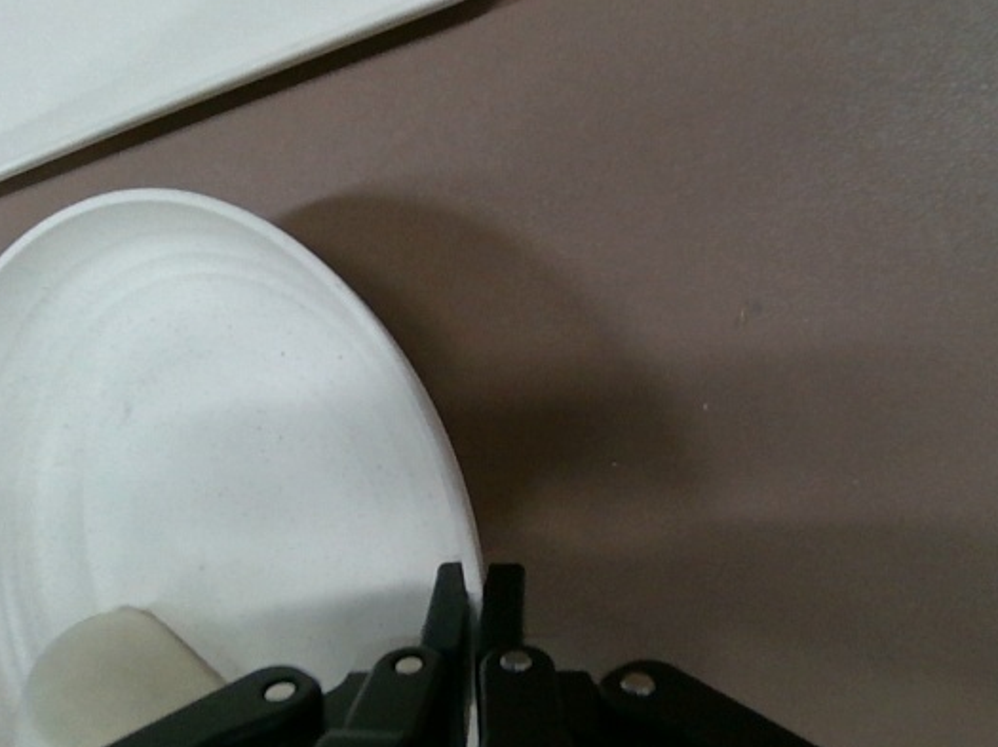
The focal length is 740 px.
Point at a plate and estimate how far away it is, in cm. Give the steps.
Position in the image: (175, 428)
Endpoints: (76, 206), (222, 676)
Span in pixels = sqrt((222 - 76)^2 + (676 - 206)^2) = 492 px
Actual span: about 13.3 cm
Distance from the camera = focal length * actual span / span in pixels = 740 * 13.3 / 492 = 20.0 cm
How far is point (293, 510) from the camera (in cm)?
19.3
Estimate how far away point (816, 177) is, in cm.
16.6
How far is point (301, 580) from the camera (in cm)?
19.3
